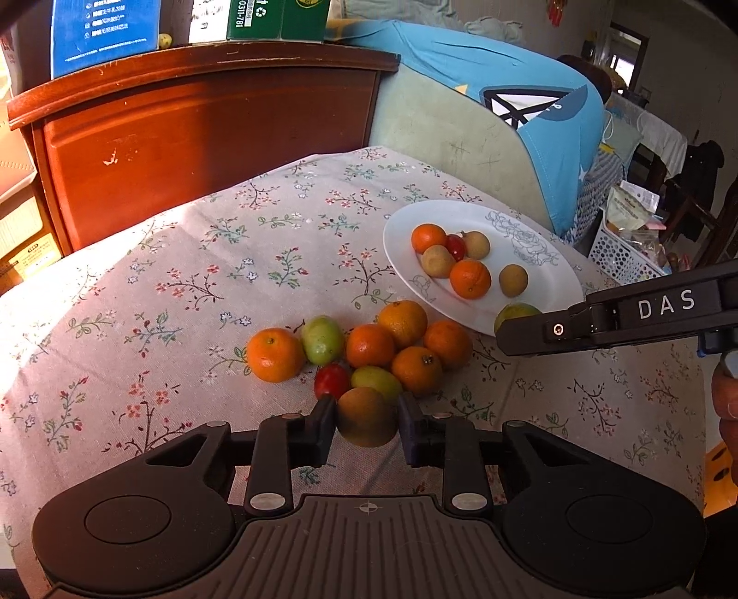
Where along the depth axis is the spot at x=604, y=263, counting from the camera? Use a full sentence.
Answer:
The spot at x=604, y=263 lies at roughly 1.072 meters from the camera.
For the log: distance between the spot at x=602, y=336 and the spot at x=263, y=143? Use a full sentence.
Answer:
In the real scene, the spot at x=602, y=336 and the spot at x=263, y=143 are separated by 0.399 meters, point to point.
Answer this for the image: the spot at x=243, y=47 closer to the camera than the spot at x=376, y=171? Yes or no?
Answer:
yes
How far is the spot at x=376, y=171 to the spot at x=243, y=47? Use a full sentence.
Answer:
From the spot at x=376, y=171 to the spot at x=243, y=47 it is 0.238 meters.
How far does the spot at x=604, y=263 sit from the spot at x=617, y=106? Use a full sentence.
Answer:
A straight line from the spot at x=617, y=106 to the spot at x=604, y=263 would be 1.414 meters long.
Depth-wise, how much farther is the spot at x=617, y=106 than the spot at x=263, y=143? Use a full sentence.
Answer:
Along the optical axis, the spot at x=617, y=106 is offset behind the spot at x=263, y=143 by 1.099 meters.
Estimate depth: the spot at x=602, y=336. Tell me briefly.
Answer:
The spot at x=602, y=336 is at a depth of 0.098 meters.
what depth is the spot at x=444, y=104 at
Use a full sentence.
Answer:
In this image, the depth of the spot at x=444, y=104 is roughly 0.400 meters.
